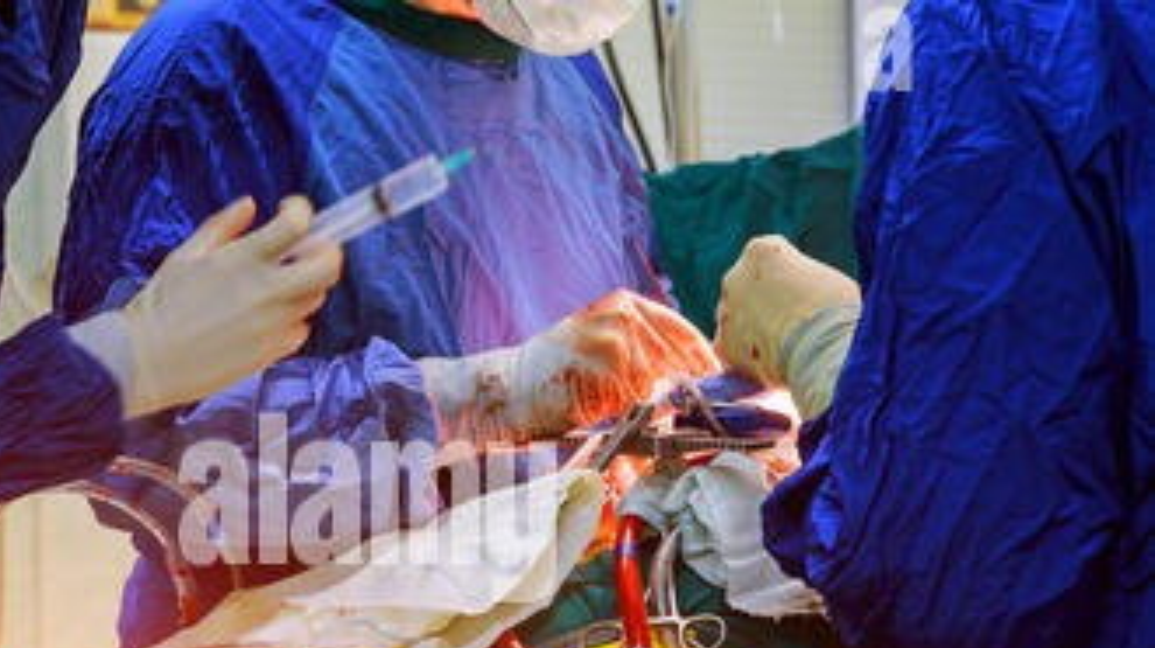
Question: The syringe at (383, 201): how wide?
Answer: Roughly 2.8 centimetres.

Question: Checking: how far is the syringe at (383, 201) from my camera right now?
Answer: I'd say 164.2 centimetres.

